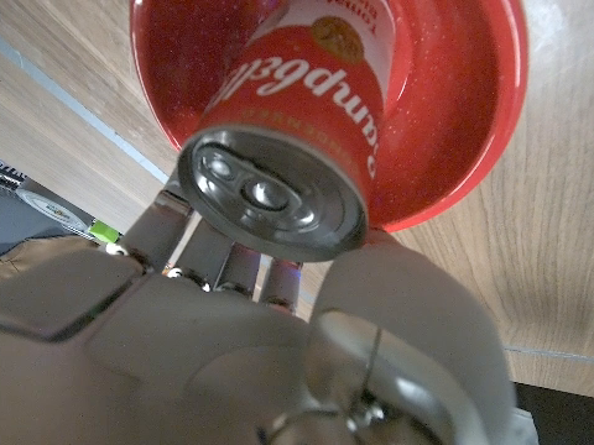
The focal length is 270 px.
Query: distance camera the surface at (41, 182)
(in meters)
Result: 0.391 m
Query: distance camera the bowl at (486, 147)
(in meters)
Result: 0.112 m
Query: distance camera the surface at (533, 266)
(in meters)
Result: 0.254 m
Query: distance camera the surface at (14, 64)
(in meters)
Result: 0.214 m
Query: distance camera the surface at (443, 64)
(in meters)
Result: 0.131 m
